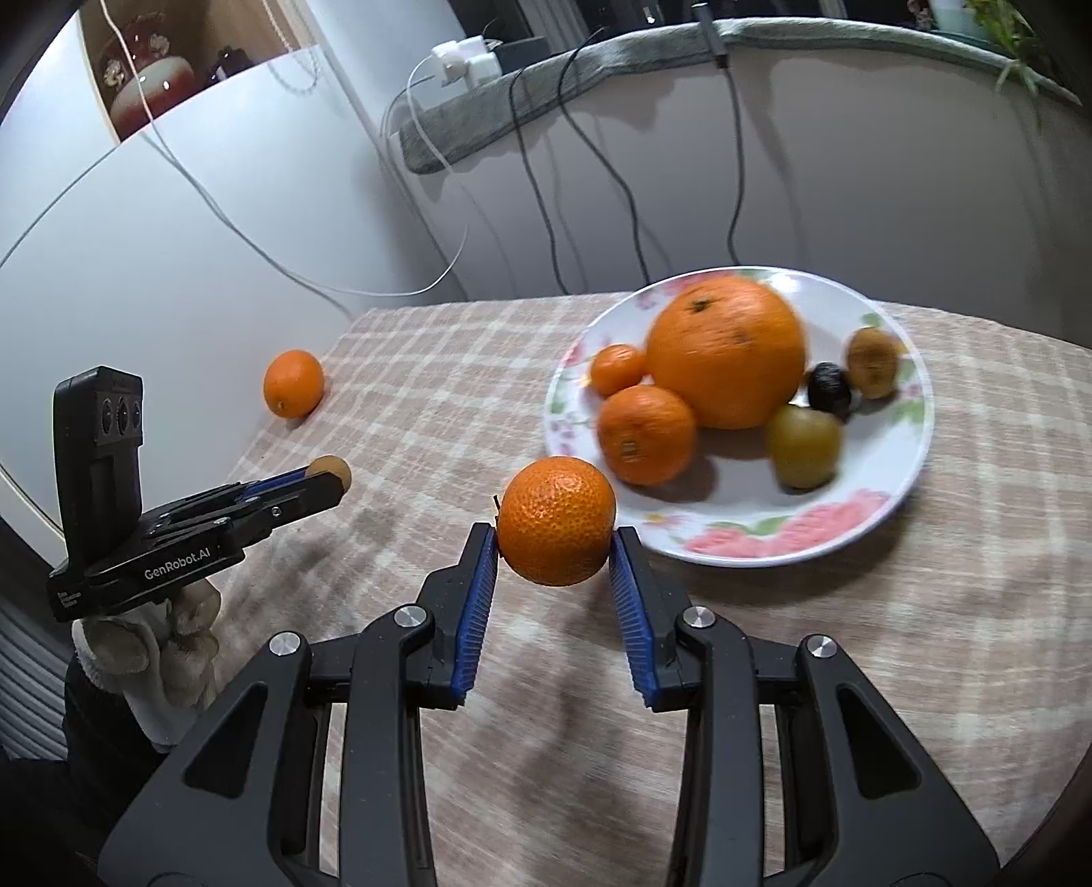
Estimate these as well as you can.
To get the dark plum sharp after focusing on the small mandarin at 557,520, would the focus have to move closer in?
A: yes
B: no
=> B
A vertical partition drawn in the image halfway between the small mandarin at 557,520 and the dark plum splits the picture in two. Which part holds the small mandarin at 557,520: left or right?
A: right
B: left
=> B
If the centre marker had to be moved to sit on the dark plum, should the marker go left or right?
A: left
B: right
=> B
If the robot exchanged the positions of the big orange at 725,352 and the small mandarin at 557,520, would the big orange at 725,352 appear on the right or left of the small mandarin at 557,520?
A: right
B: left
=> B
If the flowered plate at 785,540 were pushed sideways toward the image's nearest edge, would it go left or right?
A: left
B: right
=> B
